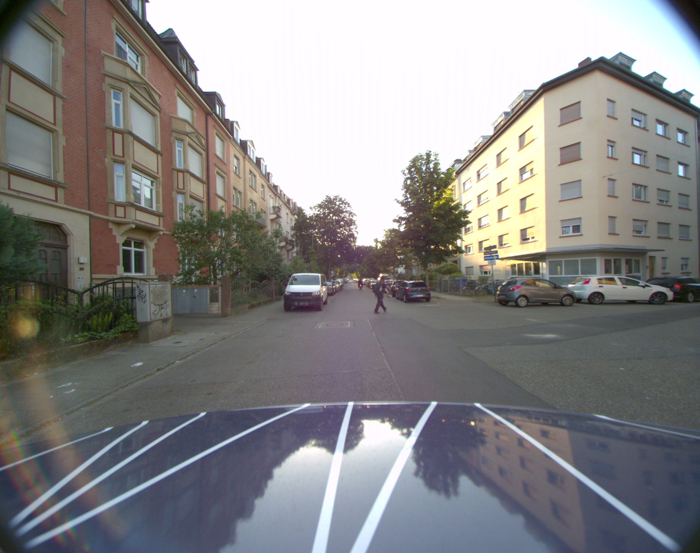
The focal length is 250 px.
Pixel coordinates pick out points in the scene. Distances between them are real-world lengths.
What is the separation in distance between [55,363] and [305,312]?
29.0 feet

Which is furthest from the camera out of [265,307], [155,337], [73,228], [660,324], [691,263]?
[691,263]

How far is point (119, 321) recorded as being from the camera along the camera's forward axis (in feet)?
21.0

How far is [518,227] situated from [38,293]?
28.4m

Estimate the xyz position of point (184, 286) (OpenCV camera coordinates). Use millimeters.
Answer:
(-7677, 332, 11333)

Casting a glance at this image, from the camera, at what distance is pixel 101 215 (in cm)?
1129

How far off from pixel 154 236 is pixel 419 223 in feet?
52.0

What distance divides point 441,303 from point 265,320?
11.1 meters

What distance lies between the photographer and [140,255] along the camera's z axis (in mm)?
13924

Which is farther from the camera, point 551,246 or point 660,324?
point 551,246

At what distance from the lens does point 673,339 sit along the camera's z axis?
20.9 ft

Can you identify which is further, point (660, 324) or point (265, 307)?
point (265, 307)

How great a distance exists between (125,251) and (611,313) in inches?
897

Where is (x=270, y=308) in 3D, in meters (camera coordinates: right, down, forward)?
(-4.78, 1.71, 14.50)

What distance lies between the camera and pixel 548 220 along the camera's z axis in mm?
19431

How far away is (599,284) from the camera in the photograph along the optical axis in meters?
12.8

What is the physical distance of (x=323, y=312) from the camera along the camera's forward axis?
13.0 metres

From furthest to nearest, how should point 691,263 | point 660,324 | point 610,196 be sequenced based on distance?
1. point 691,263
2. point 610,196
3. point 660,324

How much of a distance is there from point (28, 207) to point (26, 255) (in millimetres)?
7908

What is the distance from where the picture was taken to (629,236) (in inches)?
741

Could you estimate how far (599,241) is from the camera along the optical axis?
1746cm

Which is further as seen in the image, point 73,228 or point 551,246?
point 551,246

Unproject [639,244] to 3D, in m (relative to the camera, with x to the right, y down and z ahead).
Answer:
(22.61, -2.75, 19.31)
